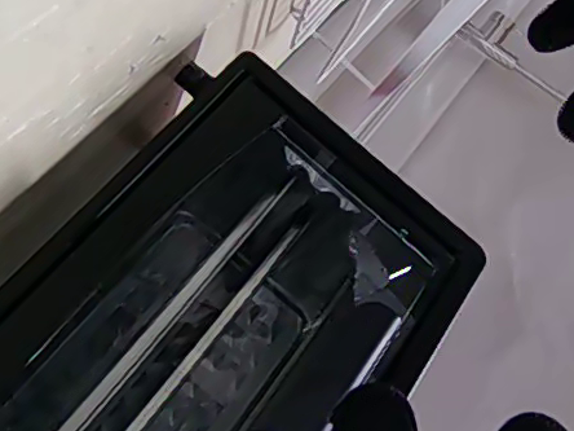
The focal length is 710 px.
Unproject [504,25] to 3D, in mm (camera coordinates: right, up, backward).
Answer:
(261, 227, -808)

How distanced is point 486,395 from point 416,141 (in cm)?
26.7

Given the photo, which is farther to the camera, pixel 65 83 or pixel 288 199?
pixel 288 199

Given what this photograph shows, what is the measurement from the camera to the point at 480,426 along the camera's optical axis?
0.661m

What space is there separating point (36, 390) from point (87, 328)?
30mm

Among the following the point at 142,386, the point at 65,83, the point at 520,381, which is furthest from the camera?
the point at 520,381

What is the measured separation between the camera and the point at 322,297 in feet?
1.122

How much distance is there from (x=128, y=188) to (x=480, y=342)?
460 mm

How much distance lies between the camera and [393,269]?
1.157 feet

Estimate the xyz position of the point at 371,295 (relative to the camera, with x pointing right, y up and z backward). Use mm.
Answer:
(42, -39, -347)

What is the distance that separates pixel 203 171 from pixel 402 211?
10.3 centimetres

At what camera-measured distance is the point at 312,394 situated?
1.074 ft

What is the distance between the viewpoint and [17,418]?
0.985 feet

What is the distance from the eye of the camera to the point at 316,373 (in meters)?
0.331

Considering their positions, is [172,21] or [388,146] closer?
[172,21]

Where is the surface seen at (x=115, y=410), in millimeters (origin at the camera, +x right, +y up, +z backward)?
(-69, -80, -309)

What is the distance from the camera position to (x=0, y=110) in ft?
0.757

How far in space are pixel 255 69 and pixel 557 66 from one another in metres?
0.557

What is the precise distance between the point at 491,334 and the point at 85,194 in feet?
1.465

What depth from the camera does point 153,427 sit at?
312mm

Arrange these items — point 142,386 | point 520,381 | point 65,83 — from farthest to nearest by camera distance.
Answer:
point 520,381
point 142,386
point 65,83

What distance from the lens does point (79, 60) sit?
0.254 m

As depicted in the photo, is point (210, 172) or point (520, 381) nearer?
point (210, 172)
